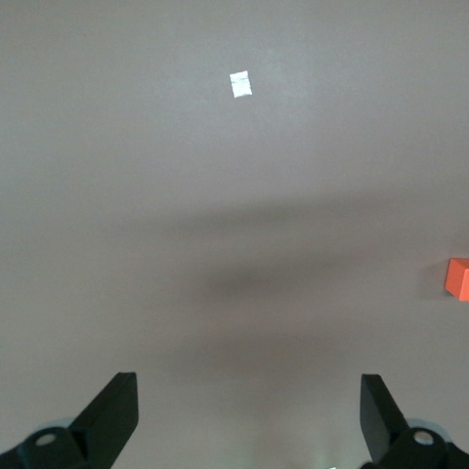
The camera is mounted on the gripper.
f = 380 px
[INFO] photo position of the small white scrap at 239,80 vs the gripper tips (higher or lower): higher
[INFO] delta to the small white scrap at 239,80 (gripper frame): left: 3.6 centimeters, then up: 23.9 centimeters, then forward: 35.1 centimeters
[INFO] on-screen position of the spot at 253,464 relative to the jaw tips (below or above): below
